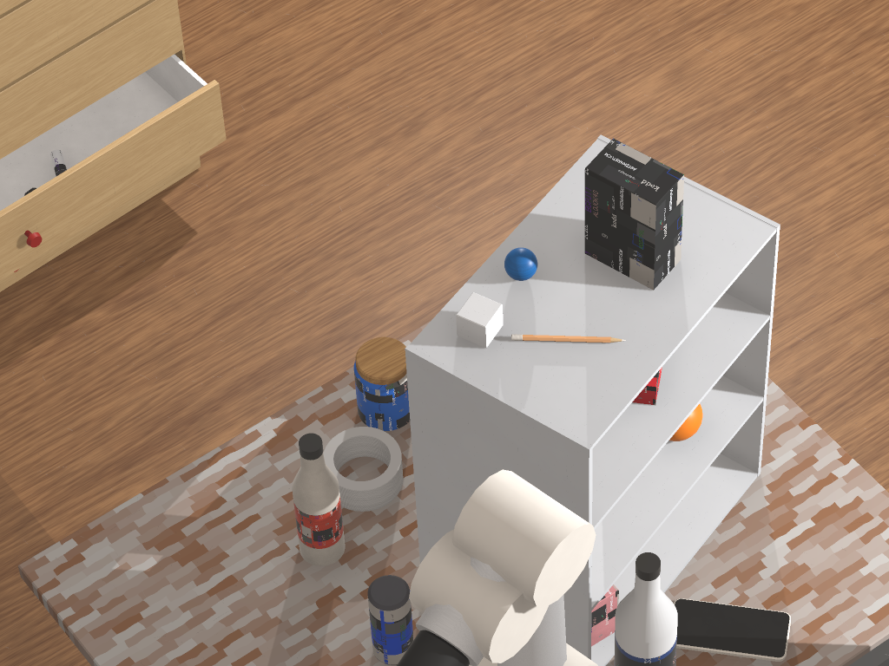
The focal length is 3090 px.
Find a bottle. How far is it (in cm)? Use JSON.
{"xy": [646, 620], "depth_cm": 371.5}
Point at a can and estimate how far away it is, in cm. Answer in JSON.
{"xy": [390, 618], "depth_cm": 385.3}
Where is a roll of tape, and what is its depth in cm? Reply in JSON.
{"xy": [365, 447], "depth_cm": 413.4}
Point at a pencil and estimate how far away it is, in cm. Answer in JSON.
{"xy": [564, 338], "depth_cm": 360.7}
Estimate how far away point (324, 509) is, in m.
3.945
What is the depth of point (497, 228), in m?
5.546
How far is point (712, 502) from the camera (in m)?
4.075
